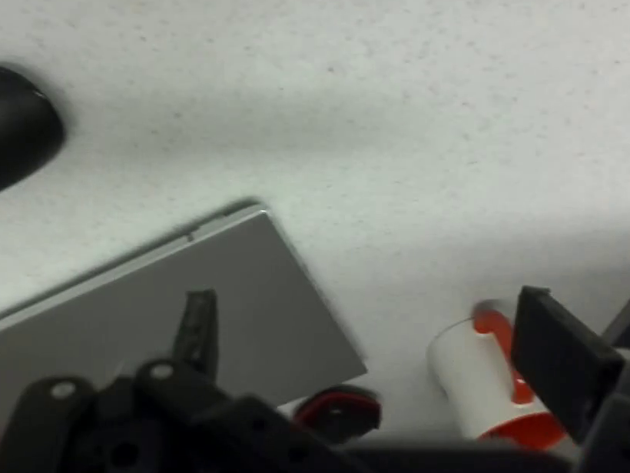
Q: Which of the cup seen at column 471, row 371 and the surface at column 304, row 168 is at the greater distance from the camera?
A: The cup seen at column 471, row 371.
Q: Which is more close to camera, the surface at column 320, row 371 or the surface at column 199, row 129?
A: The surface at column 199, row 129.
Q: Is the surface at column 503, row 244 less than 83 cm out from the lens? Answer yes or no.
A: Yes.
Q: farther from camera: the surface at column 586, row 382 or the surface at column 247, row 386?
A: The surface at column 247, row 386.
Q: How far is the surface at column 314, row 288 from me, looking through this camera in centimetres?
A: 41.1 cm.
